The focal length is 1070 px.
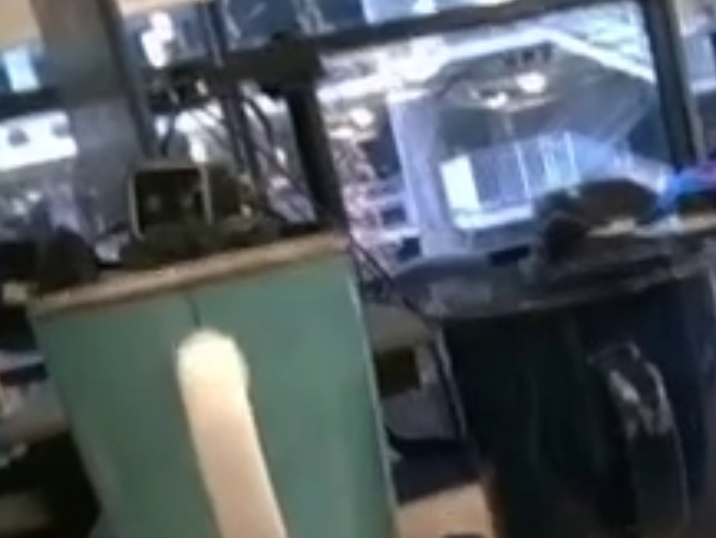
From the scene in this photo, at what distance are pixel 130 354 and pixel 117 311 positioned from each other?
12mm

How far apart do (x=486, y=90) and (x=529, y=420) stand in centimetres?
386.2

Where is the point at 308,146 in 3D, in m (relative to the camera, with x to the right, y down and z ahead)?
(-0.064, -0.171, 1.593)

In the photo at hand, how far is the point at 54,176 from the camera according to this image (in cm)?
393.4

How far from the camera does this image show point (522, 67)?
4.097 m

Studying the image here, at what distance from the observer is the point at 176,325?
0.944 ft

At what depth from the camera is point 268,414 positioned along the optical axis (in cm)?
29.2

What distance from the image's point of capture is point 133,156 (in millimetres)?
1219

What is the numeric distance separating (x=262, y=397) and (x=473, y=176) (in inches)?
150.44

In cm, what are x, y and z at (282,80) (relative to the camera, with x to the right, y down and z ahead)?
(-9.4, -24.8, 150.8)

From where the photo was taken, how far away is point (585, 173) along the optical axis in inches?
161.14

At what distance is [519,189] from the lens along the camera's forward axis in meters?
4.070

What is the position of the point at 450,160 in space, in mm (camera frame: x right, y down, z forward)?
(358, -399, 4065)

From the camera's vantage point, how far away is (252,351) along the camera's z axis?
289 mm

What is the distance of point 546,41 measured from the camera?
4110mm

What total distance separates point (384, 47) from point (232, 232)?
3553mm

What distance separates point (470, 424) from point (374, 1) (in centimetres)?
384.8
